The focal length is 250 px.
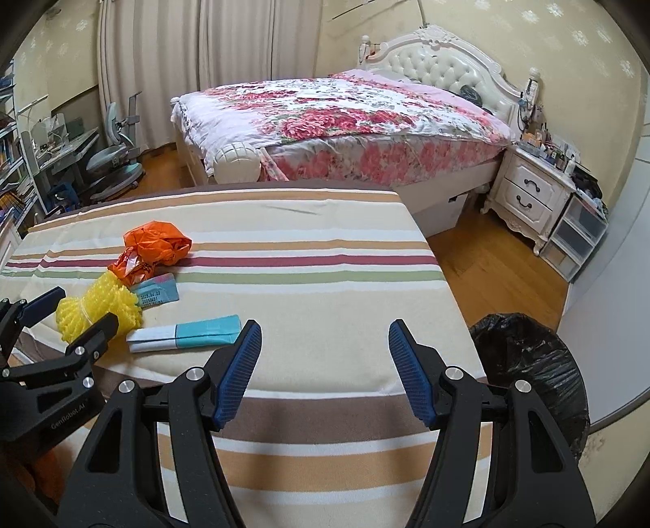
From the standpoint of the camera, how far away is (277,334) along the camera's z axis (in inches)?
6.68

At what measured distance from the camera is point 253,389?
13.9 cm

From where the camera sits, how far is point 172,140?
2099mm

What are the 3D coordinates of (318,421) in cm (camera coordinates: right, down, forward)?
(-0.4, 9.5, 12.8)

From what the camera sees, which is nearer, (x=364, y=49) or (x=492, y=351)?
(x=492, y=351)

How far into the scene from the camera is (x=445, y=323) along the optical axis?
179 millimetres

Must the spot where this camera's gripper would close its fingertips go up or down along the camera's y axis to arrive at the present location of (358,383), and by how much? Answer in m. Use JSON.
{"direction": "down", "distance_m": 0.041}

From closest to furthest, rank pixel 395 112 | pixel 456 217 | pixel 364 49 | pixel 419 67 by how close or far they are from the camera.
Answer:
pixel 395 112 → pixel 456 217 → pixel 419 67 → pixel 364 49

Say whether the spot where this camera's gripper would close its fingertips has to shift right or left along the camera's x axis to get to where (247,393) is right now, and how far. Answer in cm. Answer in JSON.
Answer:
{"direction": "left", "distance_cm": 5.0}

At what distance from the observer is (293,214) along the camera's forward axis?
27.0 centimetres

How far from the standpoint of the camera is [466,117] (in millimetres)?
1019

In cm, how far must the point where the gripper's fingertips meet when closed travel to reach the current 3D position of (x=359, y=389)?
5.1

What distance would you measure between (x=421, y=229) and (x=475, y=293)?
0.413m

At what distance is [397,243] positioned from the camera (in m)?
0.245

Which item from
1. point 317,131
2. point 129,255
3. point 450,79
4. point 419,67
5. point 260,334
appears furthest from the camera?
point 419,67

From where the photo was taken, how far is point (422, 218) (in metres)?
1.108

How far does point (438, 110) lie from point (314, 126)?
90.4 cm

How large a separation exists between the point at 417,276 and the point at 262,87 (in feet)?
4.541

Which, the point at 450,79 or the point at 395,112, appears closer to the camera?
the point at 395,112

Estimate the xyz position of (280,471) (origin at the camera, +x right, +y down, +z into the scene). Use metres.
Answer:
(-0.025, 0.119, 0.103)

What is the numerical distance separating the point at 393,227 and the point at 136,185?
2197 millimetres

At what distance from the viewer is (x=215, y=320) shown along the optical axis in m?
0.167

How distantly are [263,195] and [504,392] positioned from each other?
0.984ft

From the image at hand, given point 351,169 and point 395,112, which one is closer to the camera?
point 351,169

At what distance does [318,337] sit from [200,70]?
277.6 cm

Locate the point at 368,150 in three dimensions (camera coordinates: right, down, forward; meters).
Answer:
(0.114, -0.300, 0.619)

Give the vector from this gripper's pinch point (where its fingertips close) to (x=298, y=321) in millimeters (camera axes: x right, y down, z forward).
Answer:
(-21, 7, 49)
